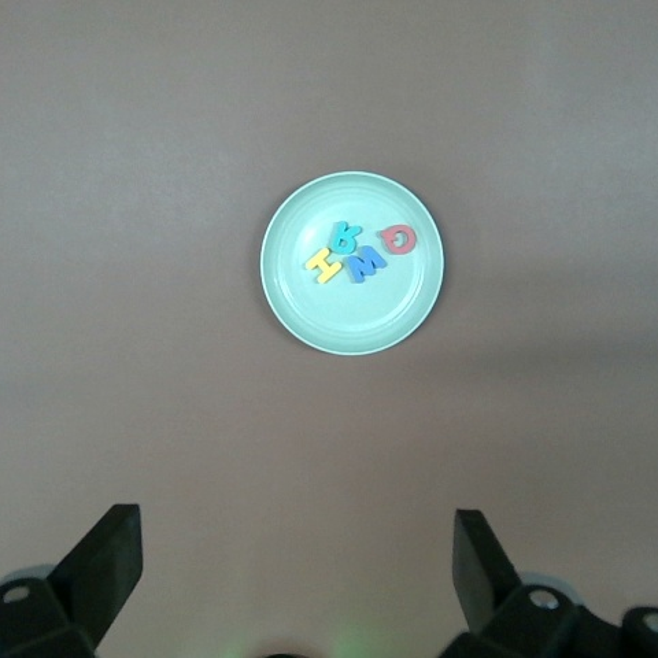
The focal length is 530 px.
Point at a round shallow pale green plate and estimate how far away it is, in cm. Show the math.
Location: (287, 295)
Edges: (352, 172), (352, 355)
Size in pixels = 355 - 172 = 183 px
Real size ≈ 20.0 cm
Depth = focal length * real size / size in pixels = 530 * 20.0 / 183 = 57.9 cm
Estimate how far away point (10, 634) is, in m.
0.091
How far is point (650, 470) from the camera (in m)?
0.655
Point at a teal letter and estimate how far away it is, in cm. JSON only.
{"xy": [348, 237], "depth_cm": 58.8}
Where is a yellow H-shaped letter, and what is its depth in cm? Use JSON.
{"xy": [322, 259], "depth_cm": 59.3}
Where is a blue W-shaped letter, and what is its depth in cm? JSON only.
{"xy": [368, 259], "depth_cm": 59.5}
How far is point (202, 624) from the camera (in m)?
0.702
